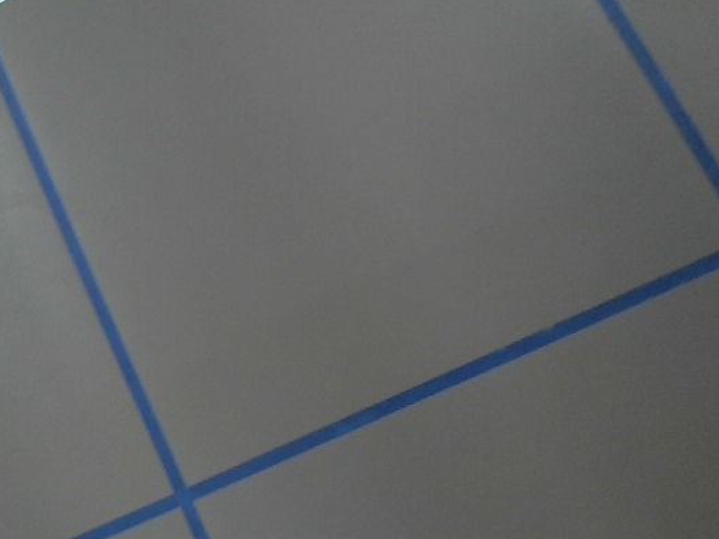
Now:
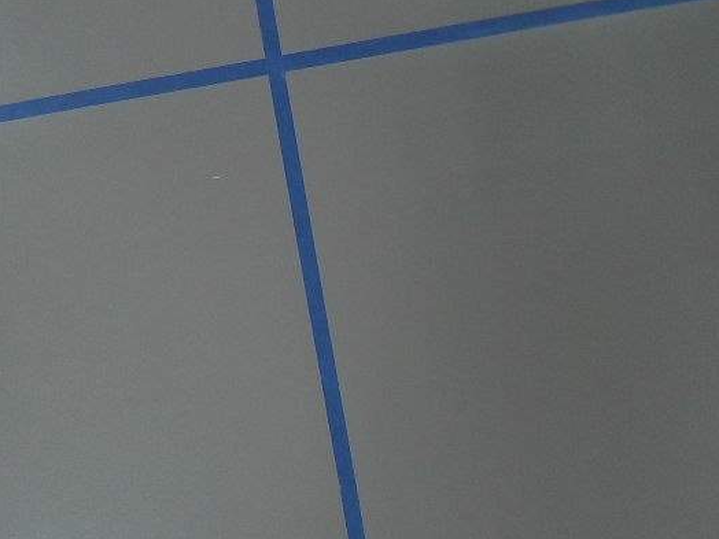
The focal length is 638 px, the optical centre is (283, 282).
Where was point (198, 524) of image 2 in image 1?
out of view
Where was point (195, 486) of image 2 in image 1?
out of view
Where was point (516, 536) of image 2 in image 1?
out of view
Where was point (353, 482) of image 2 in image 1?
out of view
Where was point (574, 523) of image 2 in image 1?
out of view
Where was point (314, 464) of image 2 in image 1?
out of view
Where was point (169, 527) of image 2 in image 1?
out of view
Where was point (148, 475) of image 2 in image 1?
out of view
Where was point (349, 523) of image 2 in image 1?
out of view
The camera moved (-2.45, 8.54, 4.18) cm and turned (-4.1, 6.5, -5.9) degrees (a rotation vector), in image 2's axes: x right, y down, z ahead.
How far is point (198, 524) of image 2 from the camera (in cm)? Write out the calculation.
Match in image 1: out of view, so can't triangulate
Depth by eye ≈ 37.9 cm
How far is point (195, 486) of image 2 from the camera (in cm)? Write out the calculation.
Match in image 1: out of view, so can't triangulate
Depth by eye ≈ 37.9 cm
